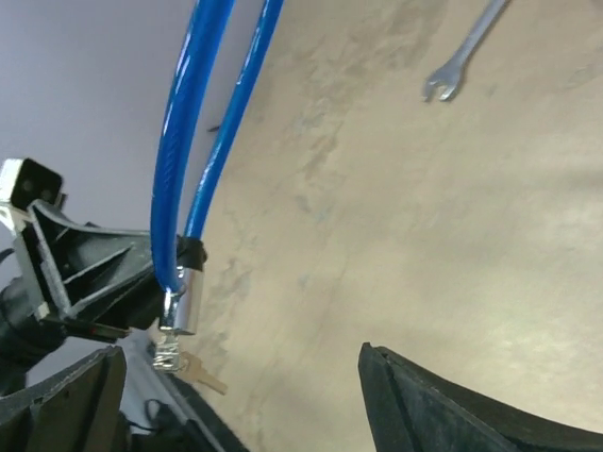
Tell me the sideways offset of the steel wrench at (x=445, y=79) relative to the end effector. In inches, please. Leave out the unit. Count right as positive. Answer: 6.6
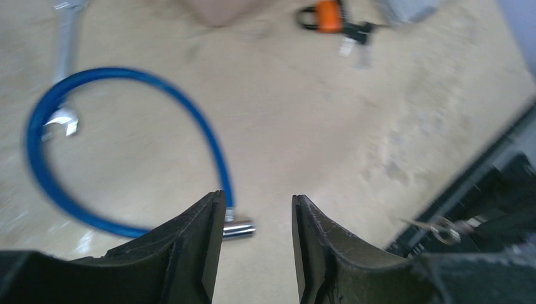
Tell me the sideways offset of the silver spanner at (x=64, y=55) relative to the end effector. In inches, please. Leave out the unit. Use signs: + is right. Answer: -8.4
